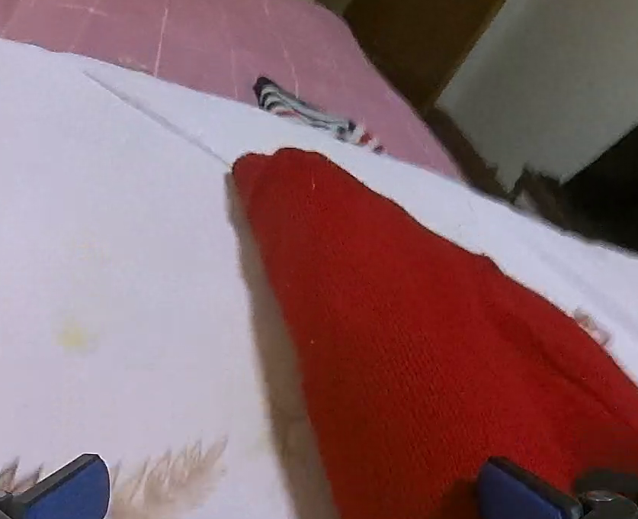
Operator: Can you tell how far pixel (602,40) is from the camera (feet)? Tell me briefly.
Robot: Roughly 8.7 ft from the viewpoint.
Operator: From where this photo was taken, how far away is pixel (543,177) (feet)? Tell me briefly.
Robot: 7.7 ft, roughly.
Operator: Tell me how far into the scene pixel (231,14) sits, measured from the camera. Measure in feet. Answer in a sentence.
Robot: I'd estimate 4.4 ft.
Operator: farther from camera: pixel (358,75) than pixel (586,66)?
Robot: nope
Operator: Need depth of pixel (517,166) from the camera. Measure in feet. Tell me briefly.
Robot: Estimated at 10.2 ft.
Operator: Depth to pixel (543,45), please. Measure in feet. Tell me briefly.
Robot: Roughly 9.9 ft from the viewpoint.
